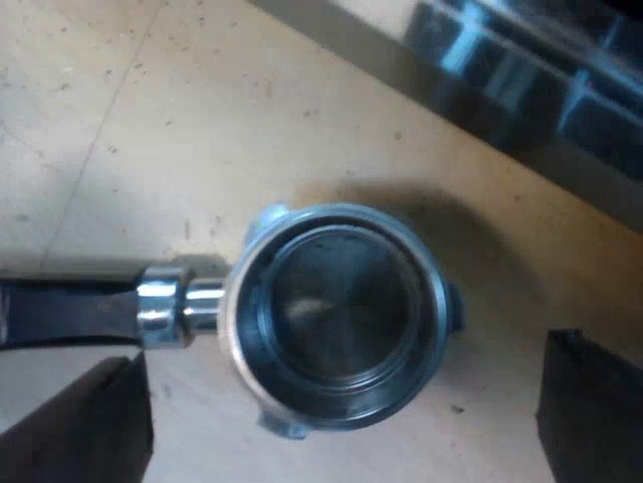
Checking: how far is the holder at pixel (337, 311) from my camera right now? (Unit: centimetres) Don't use digits.
=> eighteen centimetres
I'd like the distance from the camera to point (80, 277). (Unit: centimetres) Don't use digits.
=> twenty-one centimetres
In this image, which is closer: point (85, 455) or point (217, 201)?
=> point (85, 455)
So how far away from us is point (193, 119) in this picture? (Unit: centimetres) Don't use digits.
=> twenty centimetres
What's the range from the camera to point (381, 251)? (Unit: centimetres) Don't use digits.
=> seventeen centimetres
How far into the scene is point (264, 366), counting from the camera? (Unit: centimetres) Don't use digits.
=> sixteen centimetres
Can you tell how far point (559, 224) is from the camera? (Unit: centimetres) Don't use digits.
=> eighteen centimetres
